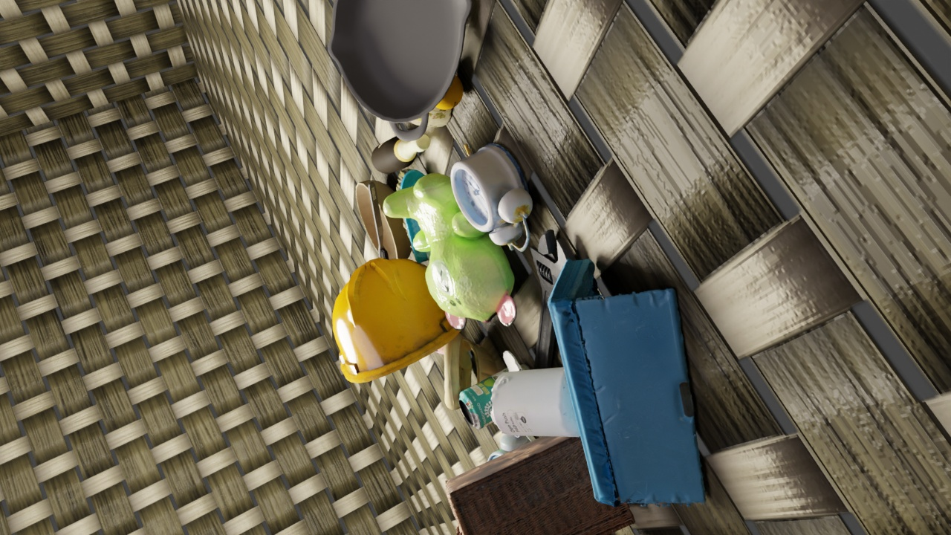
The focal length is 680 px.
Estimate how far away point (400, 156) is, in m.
0.92
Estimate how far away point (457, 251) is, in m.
0.78
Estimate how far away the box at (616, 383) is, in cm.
64.0
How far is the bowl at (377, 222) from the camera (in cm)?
113.6
